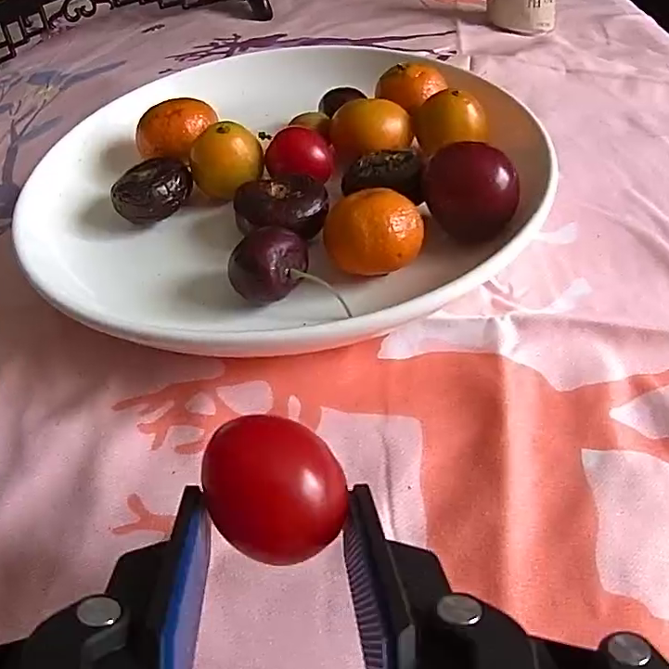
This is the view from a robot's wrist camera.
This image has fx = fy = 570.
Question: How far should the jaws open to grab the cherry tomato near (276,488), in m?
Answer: 0.028

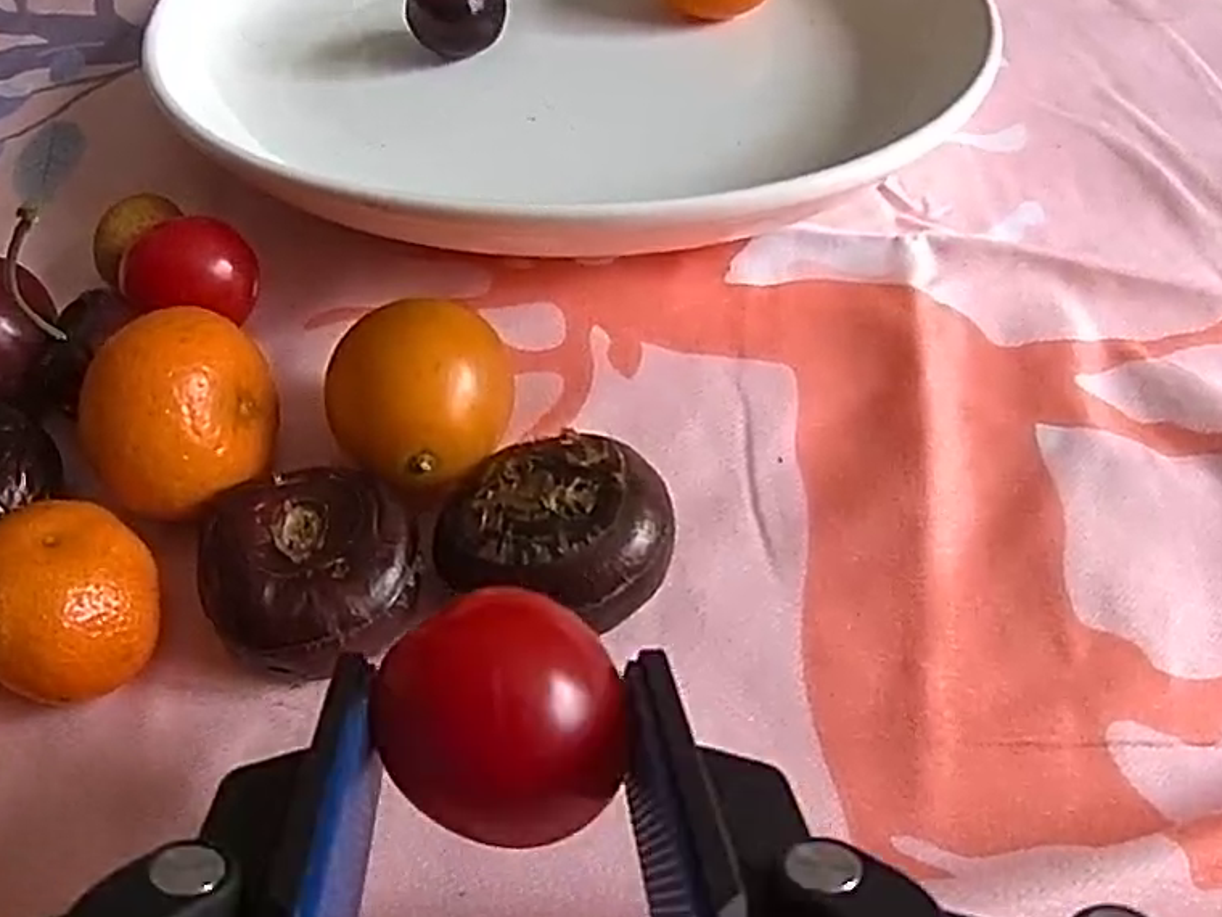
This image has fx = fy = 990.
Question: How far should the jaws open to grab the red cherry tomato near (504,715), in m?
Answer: 0.029

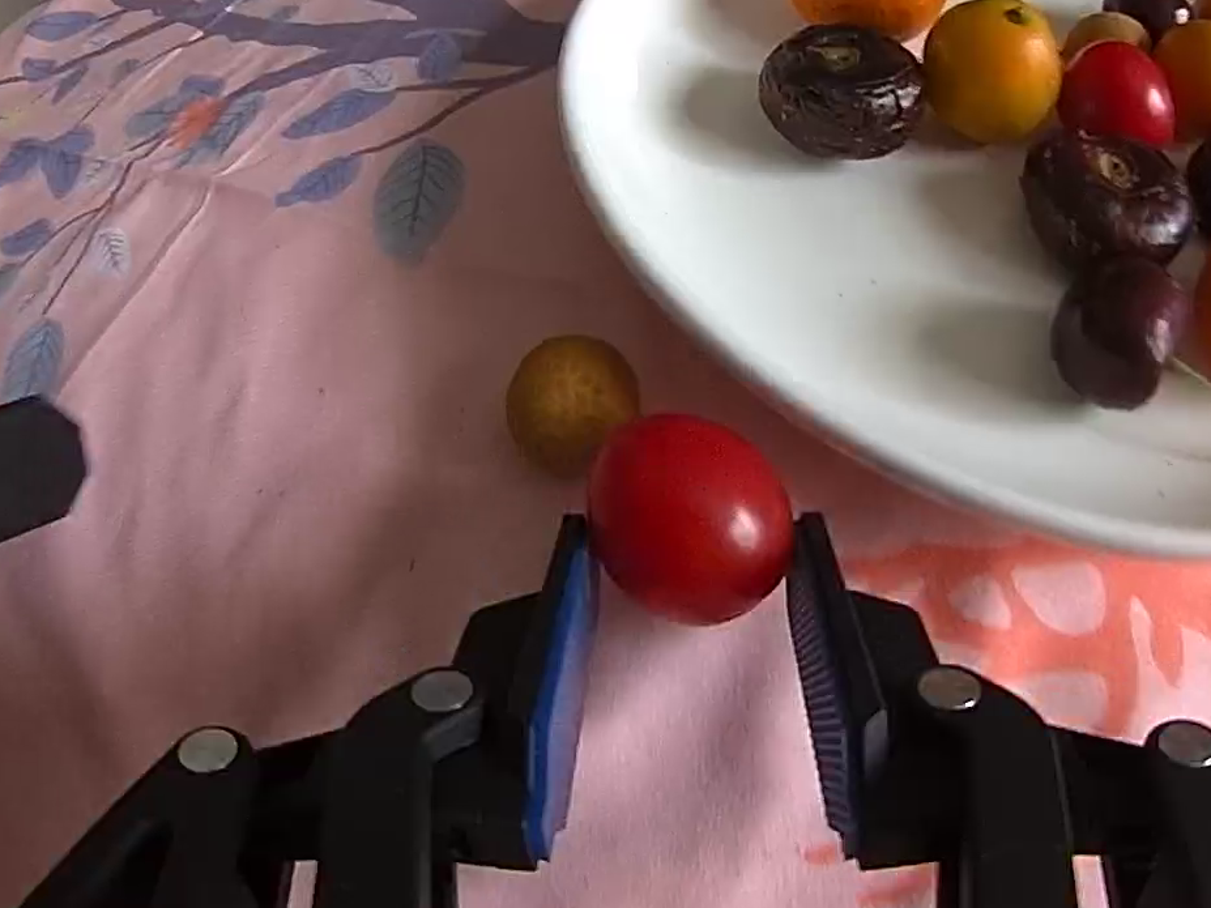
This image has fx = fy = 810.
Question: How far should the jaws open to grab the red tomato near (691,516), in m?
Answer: 0.030

